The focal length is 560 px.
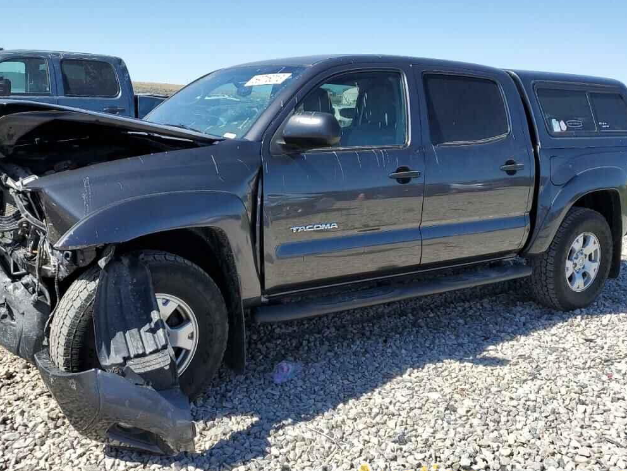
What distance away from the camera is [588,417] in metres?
3.20

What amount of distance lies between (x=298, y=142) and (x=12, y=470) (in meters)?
2.12

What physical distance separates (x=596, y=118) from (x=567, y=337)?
198 cm

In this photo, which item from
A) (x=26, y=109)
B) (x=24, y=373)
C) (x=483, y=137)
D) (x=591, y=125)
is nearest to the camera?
(x=26, y=109)

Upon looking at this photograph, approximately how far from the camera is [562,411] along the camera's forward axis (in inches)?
128

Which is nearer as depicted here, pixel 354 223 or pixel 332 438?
pixel 332 438

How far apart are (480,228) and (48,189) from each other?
290 cm

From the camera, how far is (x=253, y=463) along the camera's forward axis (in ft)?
8.79

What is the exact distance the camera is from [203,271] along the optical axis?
2.97 m

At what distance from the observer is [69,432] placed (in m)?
2.81

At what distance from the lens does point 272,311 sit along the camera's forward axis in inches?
130

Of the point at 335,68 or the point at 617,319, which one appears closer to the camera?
the point at 335,68

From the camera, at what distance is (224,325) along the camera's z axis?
305 centimetres

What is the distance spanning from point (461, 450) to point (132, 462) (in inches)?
63.0

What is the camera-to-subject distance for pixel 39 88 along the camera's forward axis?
7984 millimetres

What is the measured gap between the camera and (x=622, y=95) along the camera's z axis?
206 inches

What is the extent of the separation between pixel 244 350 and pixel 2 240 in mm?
1627

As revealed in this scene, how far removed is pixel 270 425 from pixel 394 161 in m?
1.76

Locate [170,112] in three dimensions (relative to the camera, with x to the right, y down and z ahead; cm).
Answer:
(-105, -90, 402)

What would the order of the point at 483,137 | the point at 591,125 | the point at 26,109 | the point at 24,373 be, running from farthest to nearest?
the point at 591,125 → the point at 483,137 → the point at 24,373 → the point at 26,109

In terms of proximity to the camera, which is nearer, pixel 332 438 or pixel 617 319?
pixel 332 438

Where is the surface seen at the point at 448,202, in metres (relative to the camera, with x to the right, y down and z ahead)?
(0.93, -0.23, 3.87)

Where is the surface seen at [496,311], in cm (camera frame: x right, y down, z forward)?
(157, 65, 485)
